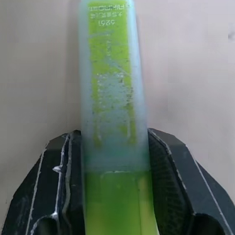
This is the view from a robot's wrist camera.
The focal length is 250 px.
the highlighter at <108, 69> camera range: 3.6 in
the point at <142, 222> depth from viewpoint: 3.3 in
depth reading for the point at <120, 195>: 3.3 in
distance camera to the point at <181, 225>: 2.5 in
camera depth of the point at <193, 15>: 4.8 in
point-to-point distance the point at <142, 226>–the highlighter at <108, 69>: 2.2 in
